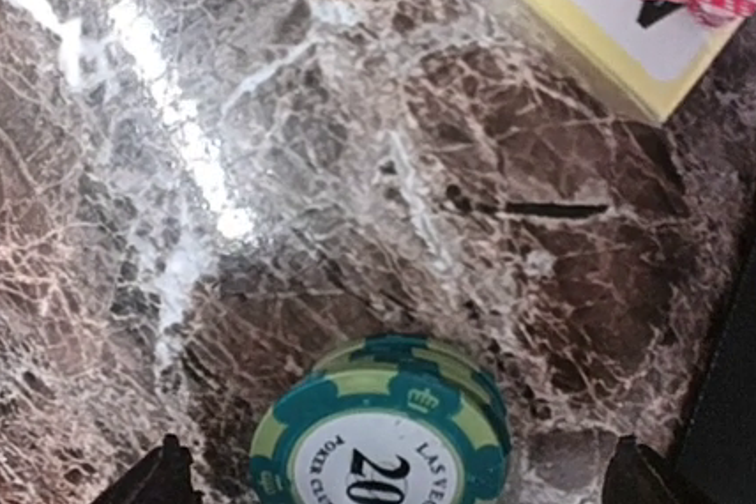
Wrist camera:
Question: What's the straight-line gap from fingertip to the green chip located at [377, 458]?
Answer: 1.3 cm

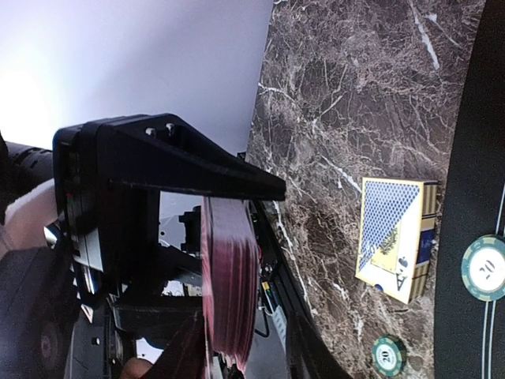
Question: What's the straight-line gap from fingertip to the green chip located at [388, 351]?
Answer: 18.2 cm

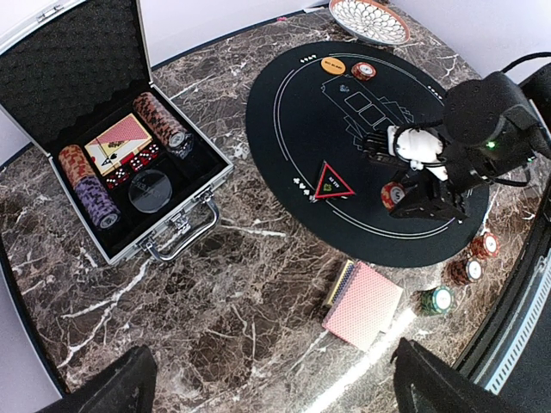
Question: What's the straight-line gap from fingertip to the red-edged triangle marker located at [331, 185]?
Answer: 34.2 cm

